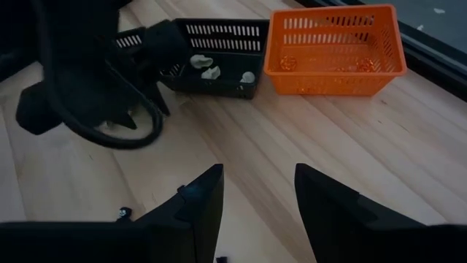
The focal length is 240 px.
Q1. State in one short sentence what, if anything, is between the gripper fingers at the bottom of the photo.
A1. The gripper isn't holding anything between its fingers.

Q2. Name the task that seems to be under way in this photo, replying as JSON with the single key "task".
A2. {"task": "sorting small objects into baskets"}

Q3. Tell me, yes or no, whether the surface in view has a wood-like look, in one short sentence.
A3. Yes, the surface has a wood-like look.

Q4. up or down in the picture so the gripper points at the orange tray at 336,42
A4. up

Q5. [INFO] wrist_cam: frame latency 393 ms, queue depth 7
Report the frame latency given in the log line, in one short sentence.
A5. The frame latency is 393 ms.

Q6. In this wrist-cam shot, is the orange tray at 336,42 on the left or the right side of the fingers?
A6. right

